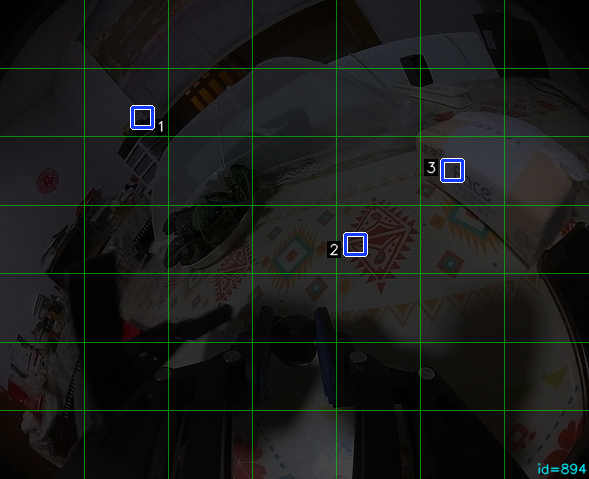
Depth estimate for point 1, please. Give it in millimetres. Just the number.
1189
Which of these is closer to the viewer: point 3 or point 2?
point 3
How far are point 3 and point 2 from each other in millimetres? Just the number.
108
